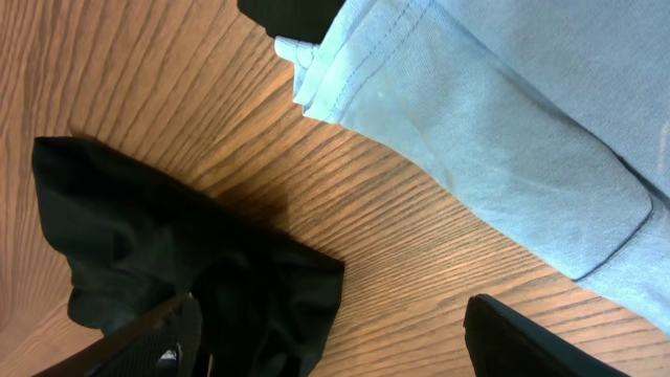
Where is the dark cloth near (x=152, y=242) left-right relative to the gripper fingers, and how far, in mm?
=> left by 122
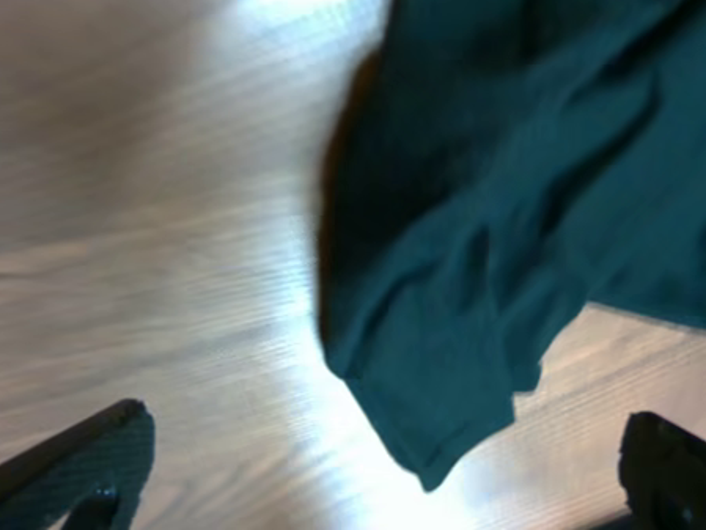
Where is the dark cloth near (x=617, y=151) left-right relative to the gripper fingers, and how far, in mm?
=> right by 119
